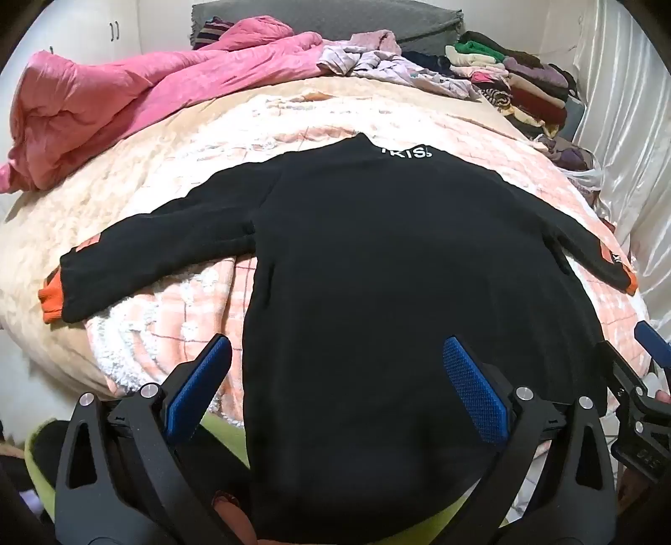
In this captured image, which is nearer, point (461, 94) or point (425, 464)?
point (425, 464)

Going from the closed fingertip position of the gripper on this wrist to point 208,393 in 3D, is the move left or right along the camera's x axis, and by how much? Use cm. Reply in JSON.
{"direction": "left", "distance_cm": 4.8}

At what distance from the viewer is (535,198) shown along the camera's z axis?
35.6 centimetres

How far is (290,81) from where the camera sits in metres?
0.764

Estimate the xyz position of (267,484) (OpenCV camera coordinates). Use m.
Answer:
(-0.045, 0.146, 0.124)

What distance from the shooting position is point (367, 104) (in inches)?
21.48

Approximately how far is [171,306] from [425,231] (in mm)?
265

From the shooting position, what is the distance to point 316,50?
2.672 feet

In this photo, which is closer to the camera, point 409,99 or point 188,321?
point 188,321

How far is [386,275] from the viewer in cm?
22.6

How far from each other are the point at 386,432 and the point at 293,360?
0.085 meters

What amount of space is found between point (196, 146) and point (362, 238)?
1.120 feet

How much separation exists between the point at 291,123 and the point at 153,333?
1.440 feet

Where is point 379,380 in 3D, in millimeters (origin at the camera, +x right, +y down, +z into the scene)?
(32, 82, 173)

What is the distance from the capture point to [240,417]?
17.4 centimetres

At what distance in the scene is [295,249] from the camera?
0.229 metres

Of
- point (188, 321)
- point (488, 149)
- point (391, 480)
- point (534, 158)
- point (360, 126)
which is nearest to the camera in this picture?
point (391, 480)

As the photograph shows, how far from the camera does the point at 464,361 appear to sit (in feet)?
0.286

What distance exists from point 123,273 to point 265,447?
0.217 m

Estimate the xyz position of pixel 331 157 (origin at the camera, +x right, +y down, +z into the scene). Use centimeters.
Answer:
(-0.5, -15.3, 33.4)

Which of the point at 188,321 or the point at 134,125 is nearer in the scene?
the point at 188,321

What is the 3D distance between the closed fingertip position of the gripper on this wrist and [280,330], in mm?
69

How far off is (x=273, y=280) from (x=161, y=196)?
0.242 m

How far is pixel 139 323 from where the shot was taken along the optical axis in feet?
0.600

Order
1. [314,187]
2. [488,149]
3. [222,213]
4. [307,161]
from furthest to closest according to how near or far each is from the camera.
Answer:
[488,149] → [307,161] → [314,187] → [222,213]

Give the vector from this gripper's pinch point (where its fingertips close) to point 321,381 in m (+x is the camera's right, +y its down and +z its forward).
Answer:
(-0.009, 0.045, 0.039)

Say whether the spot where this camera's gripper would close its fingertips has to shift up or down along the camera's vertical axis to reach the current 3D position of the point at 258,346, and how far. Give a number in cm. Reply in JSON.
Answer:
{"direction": "down", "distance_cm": 2.3}
